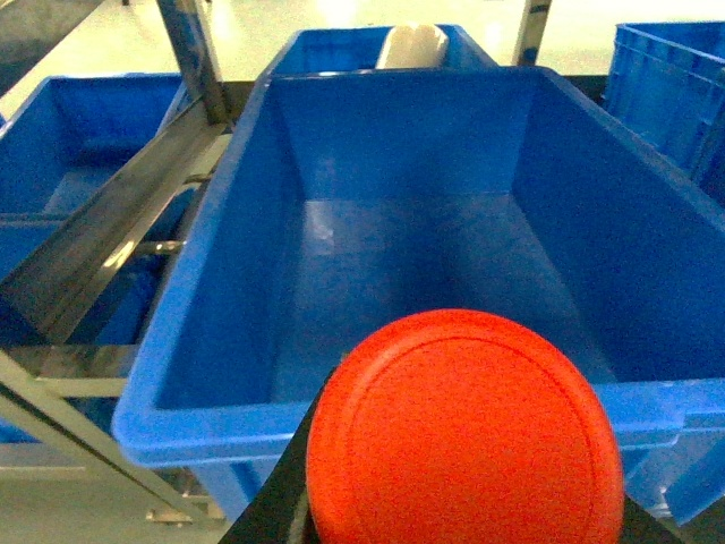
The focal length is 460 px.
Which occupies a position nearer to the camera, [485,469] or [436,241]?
[485,469]

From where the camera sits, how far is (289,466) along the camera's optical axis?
0.068 metres

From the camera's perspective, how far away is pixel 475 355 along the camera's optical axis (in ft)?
0.205

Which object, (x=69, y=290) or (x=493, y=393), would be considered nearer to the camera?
(x=493, y=393)

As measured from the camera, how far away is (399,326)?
65 mm

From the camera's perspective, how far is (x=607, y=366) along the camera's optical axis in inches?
16.68

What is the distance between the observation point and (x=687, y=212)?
319 mm

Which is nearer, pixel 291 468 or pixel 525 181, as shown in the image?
pixel 291 468

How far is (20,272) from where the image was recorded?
0.450 metres

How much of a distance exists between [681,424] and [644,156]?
26.0 centimetres

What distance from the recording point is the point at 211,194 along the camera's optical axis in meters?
0.335

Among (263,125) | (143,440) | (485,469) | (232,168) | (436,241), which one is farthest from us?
(436,241)

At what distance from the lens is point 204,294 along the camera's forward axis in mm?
265

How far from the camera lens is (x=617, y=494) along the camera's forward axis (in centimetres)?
6.0

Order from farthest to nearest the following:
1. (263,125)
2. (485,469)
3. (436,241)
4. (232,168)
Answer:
1. (436,241)
2. (263,125)
3. (232,168)
4. (485,469)

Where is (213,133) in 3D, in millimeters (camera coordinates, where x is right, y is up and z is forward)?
(-350, 328, 1000)

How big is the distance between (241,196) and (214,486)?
21.9 centimetres

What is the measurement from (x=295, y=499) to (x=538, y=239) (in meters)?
0.560

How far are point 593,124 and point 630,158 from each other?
7.5 cm

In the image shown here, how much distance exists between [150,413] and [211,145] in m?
0.886

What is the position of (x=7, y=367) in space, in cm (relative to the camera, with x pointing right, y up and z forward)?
(-33.5, -7.7, 41.8)

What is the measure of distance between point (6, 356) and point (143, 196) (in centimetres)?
36.5

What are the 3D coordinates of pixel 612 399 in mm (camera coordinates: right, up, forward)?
(100, -49, 192)
